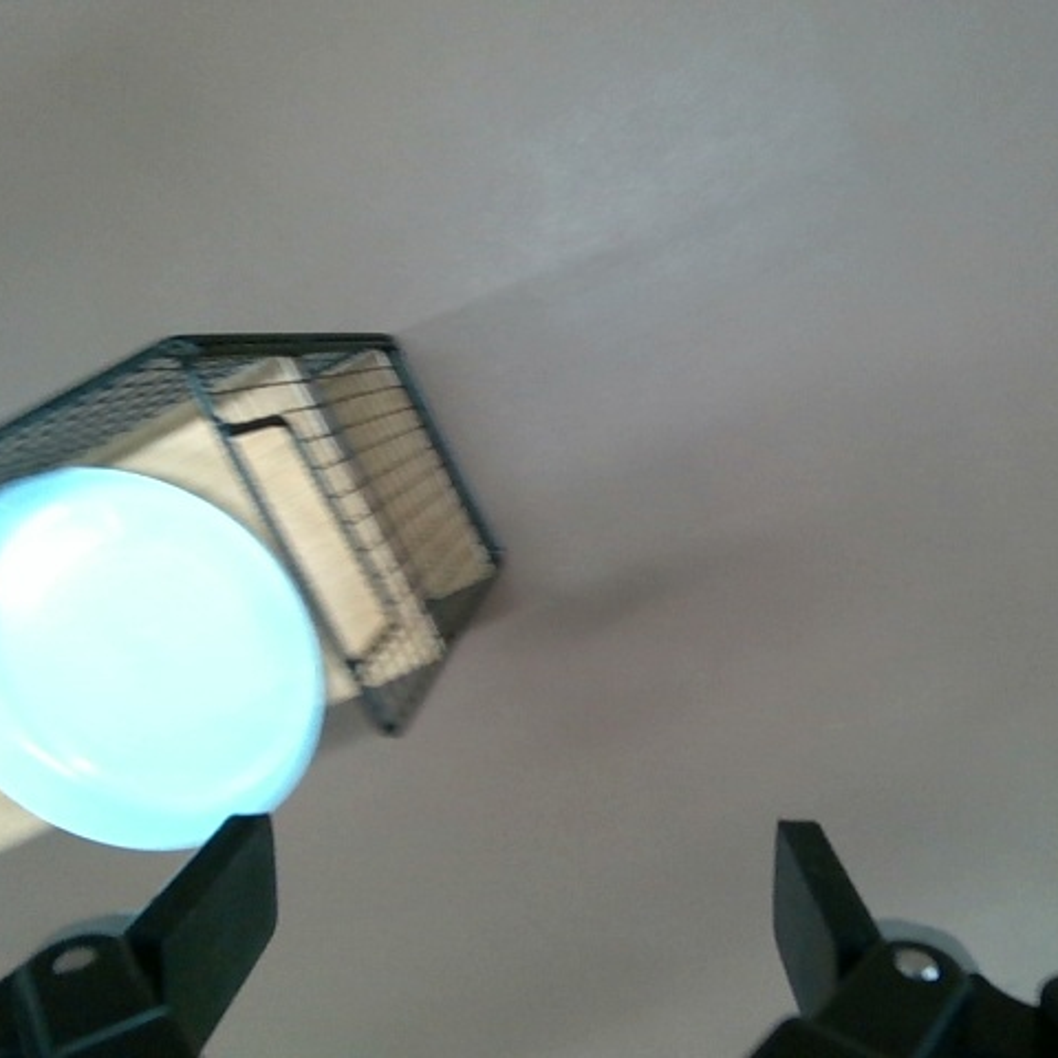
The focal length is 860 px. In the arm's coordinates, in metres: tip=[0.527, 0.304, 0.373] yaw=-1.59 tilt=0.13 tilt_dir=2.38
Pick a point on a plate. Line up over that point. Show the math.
Plate: pixel (126, 655)
Spot straight below the gripper: (620, 498)
Error right in the image ≈ -0.225 m
Error up in the image ≈ -0.046 m
Image right, in the arm's axes = (cos(yaw), sin(yaw)) = (cos(-1.59), sin(-1.59)) = (-0.019, -1.000)
Image up, in the arm's axes = (-sin(yaw), cos(yaw)) = (1.000, -0.019)
Move = error right * image right + error up * image up = -0.225 * (-0.019, -1.000) + (-0.046) * (1.000, -0.019) = (-0.042, 0.226) m
Target = tip + move = (0.527, 0.304) + (-0.042, 0.226) = (0.485, 0.530) m
Length of the move = sqrt((-0.042)^2 + 0.226^2) = 0.230 m
Lined up before moving (within 0.02 m)? 0.230 >= 0.02, so no
